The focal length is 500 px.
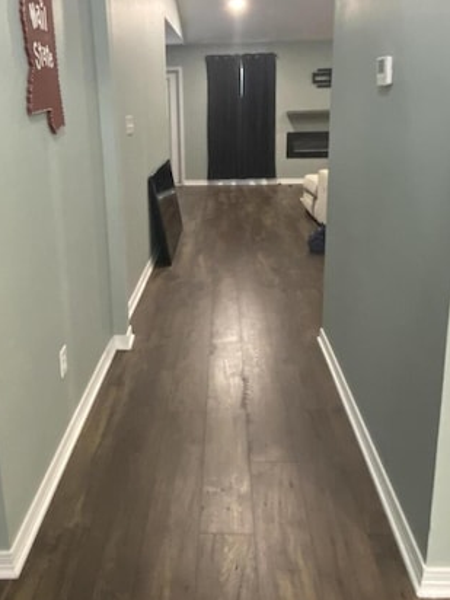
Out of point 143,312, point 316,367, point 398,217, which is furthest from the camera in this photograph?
point 143,312

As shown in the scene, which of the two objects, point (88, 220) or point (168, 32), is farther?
point (168, 32)

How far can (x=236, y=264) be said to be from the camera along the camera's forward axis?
14.1 feet

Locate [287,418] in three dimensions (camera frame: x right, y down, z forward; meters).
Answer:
(0.27, 0.49, 2.37)

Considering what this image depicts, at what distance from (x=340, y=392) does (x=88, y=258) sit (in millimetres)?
1357

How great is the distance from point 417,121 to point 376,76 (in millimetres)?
427

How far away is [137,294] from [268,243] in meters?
1.74

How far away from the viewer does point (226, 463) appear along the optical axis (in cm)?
211

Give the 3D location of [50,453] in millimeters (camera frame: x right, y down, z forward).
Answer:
(-654, 540, 1946)

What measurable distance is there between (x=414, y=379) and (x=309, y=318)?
5.62ft

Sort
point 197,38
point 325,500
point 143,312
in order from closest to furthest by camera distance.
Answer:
point 325,500
point 143,312
point 197,38

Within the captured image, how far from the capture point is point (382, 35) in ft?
5.49

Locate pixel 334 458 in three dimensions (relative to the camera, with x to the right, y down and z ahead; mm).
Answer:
(418, 586, 2146)

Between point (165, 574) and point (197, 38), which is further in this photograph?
point (197, 38)

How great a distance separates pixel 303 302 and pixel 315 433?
1.40 m

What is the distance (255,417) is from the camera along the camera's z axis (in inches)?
93.6

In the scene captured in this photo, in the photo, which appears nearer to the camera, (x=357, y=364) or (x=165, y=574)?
(x=165, y=574)

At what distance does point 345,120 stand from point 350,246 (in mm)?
596

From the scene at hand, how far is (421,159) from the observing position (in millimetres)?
1420

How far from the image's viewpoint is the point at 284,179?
8.26 m

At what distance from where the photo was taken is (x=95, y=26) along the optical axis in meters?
2.29

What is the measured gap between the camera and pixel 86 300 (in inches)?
93.4

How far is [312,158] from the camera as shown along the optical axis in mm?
8103
